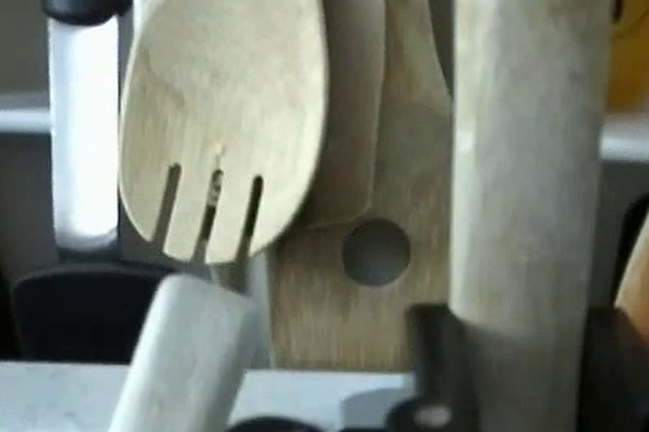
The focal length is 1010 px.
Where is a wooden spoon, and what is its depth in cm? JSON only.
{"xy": [537, 50], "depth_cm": 15.0}
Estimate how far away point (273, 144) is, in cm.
26.9
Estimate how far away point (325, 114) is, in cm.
26.4
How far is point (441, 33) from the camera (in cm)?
28.1
